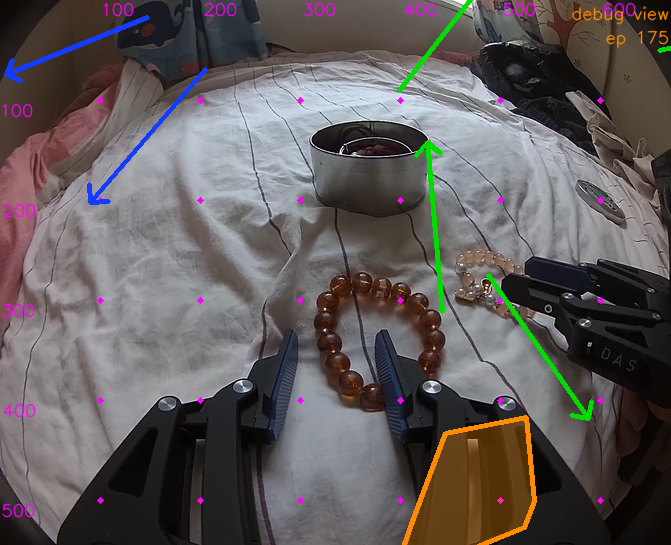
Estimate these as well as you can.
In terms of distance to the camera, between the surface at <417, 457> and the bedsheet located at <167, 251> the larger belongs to the bedsheet located at <167, 251>.
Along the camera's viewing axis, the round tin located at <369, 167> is sixteen centimetres out.
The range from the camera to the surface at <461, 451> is five centimetres.
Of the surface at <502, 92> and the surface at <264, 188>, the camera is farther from the surface at <502, 92>.
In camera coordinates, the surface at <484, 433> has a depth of six centimetres.
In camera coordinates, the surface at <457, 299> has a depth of fourteen centimetres.
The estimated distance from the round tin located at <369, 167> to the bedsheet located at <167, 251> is fifteen centimetres.
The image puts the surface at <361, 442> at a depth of eight centimetres.
